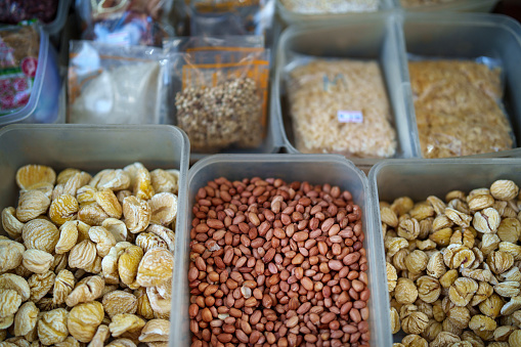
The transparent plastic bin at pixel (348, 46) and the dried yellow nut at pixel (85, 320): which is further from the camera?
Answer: The transparent plastic bin
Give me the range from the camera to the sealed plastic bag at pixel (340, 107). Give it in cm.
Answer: About 61.2 cm
